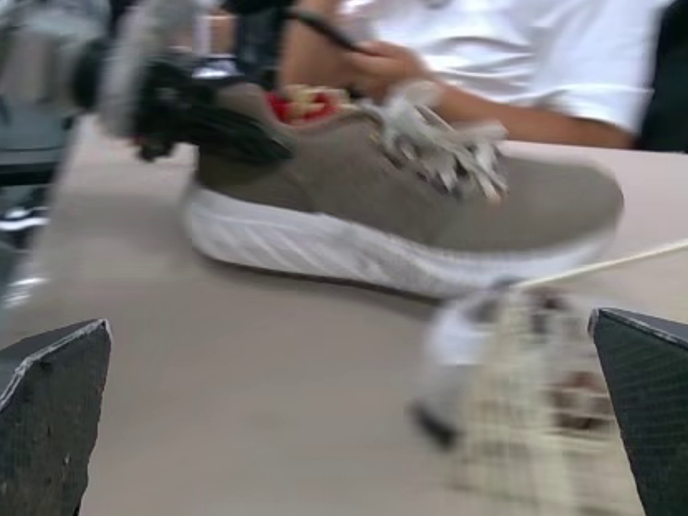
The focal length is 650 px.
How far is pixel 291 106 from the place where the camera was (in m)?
0.497

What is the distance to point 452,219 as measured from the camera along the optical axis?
390 mm

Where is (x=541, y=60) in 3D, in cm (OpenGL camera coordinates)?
(26.0, 26.1, -87.8)

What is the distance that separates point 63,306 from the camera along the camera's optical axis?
0.350 meters

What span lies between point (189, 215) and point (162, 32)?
0.370 feet

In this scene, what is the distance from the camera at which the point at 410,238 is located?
39.2cm

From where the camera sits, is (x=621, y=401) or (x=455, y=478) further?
(x=455, y=478)

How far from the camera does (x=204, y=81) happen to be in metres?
0.377

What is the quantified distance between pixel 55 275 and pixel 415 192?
0.721 feet

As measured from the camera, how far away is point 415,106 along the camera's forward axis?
39.2 cm

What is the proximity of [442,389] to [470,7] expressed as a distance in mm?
730

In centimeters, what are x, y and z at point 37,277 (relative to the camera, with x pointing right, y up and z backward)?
(-18.1, -1.1, -36.9)

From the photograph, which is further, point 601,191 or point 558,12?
point 558,12

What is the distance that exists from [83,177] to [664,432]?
463 millimetres

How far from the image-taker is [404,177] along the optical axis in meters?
0.392

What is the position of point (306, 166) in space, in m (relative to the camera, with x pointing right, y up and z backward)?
(-0.023, 0.055, -0.393)

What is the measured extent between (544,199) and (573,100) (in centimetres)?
51.5

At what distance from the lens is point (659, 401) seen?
0.284 feet

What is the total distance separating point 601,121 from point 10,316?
0.733 meters

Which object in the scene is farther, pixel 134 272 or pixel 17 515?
pixel 134 272

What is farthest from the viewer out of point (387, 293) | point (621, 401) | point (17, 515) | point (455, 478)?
point (387, 293)

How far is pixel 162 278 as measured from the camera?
1.262ft

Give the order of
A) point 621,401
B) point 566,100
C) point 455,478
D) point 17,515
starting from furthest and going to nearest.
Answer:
point 566,100
point 455,478
point 621,401
point 17,515
